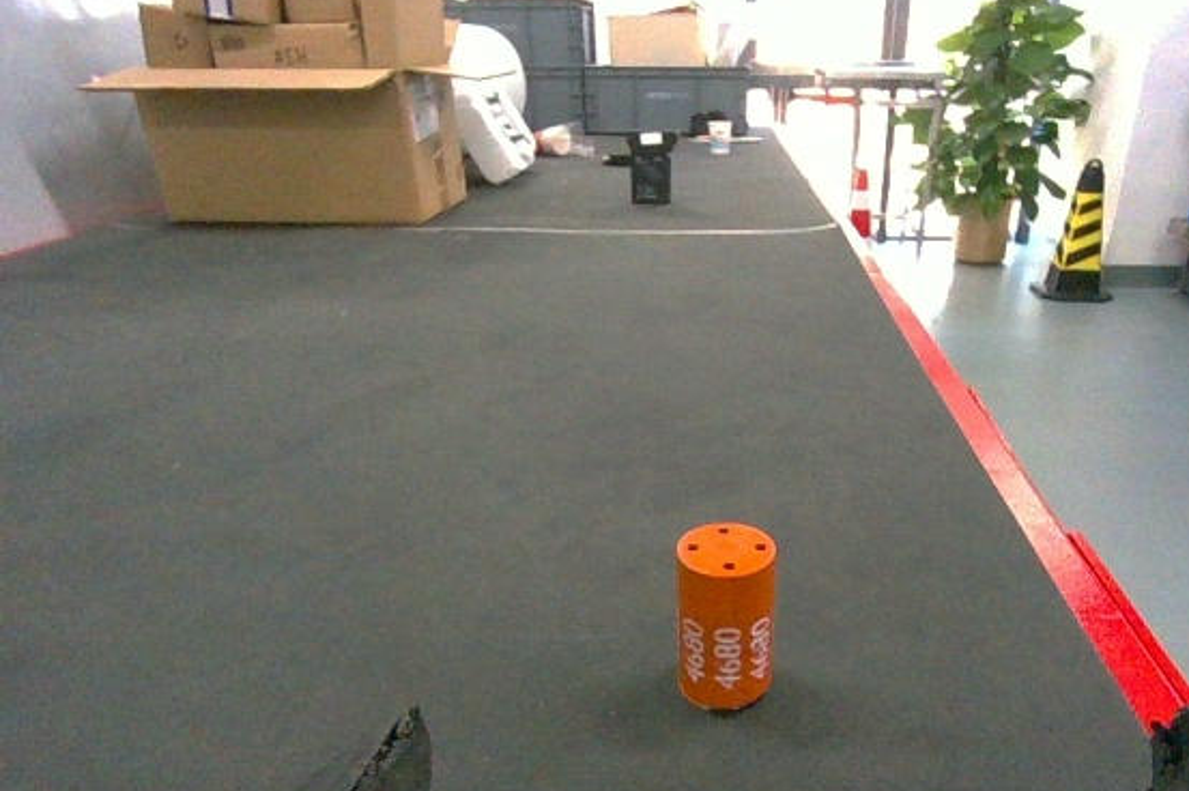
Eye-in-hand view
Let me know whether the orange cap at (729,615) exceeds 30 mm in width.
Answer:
Yes.
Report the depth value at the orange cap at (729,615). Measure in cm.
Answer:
The camera sees the orange cap at (729,615) at a depth of 38.0 cm.
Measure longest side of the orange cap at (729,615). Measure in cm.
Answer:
Lengthwise, the orange cap at (729,615) comes in at around 8.9 cm.
